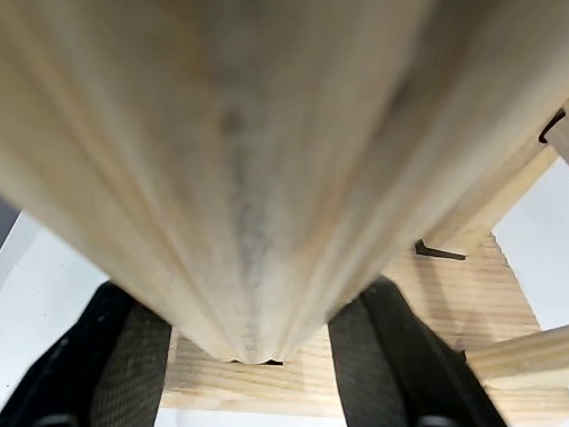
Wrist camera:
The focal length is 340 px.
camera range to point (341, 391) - 7.9 centimetres
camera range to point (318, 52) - 3.8 centimetres
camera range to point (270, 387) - 15.8 centimetres
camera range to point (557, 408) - 18.1 centimetres
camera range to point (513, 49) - 4.0 centimetres
